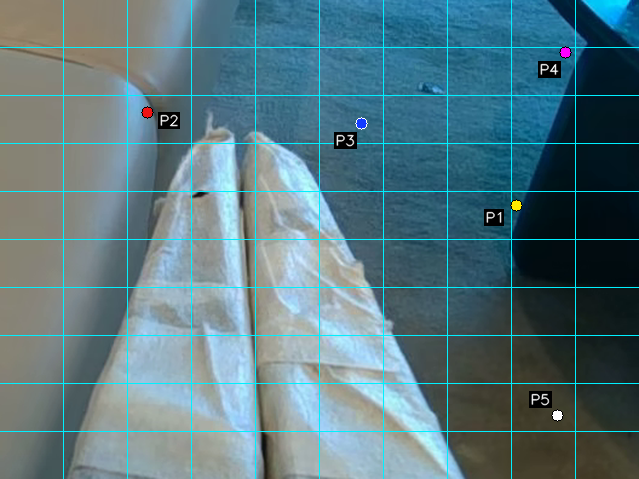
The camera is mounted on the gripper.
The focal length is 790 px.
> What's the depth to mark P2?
51.2cm.
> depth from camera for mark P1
115.4cm.
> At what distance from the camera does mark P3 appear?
120.2cm.
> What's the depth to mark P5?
94.0cm.
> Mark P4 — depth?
142.7cm.
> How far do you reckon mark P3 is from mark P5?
49.1cm.
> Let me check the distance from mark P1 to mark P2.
74.5cm.
